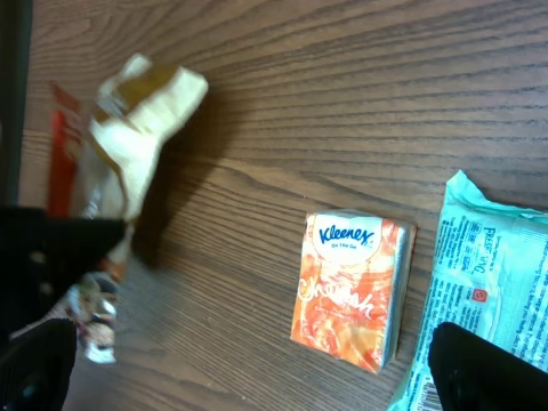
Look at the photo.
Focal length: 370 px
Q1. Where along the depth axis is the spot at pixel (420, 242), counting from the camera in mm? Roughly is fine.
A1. 194 millimeters

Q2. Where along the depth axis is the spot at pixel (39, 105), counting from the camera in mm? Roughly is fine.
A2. 422 millimeters

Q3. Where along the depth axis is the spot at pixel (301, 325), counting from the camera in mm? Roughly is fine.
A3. 202 millimeters

